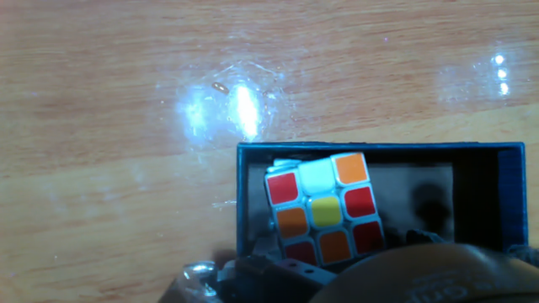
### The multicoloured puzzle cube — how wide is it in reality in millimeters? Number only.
51

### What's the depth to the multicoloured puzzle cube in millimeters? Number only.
188

